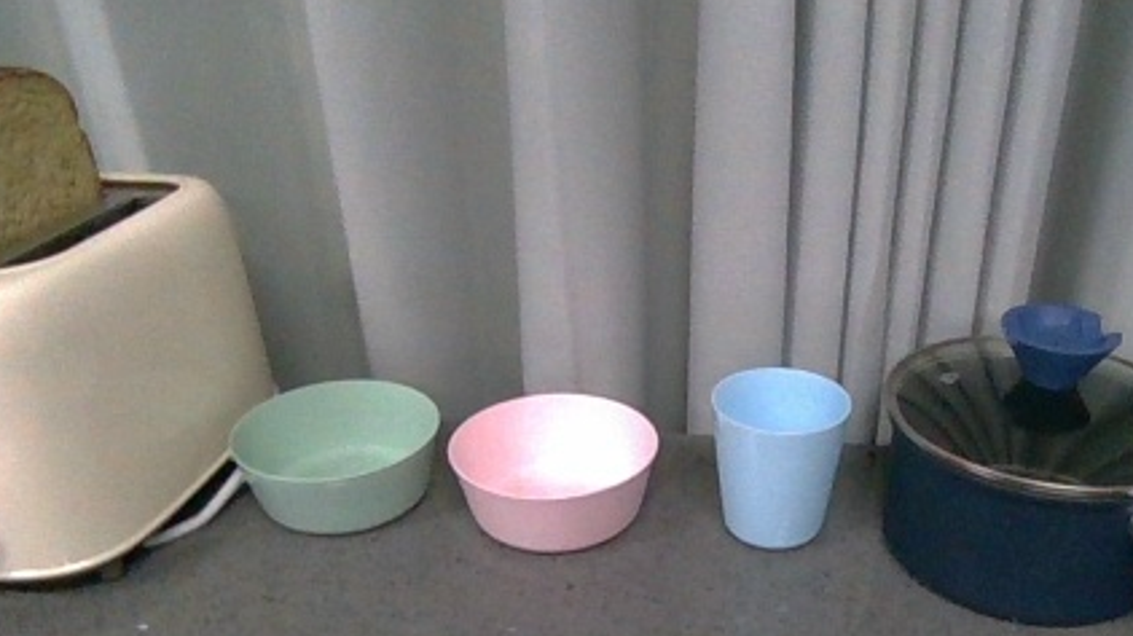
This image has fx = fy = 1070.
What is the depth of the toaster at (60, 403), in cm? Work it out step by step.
Real span ≈ 15.7 cm
Edges: (14, 258), (112, 562)
Span in the image = √((112 − 14)² + (562 − 258)²) = 319 px
Depth = focal length × real span ÷ span in the image = 1070 × 15.7 ÷ 319 = 52.7 cm
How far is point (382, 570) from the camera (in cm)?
57.0
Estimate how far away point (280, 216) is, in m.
0.70
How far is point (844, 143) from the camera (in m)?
0.59
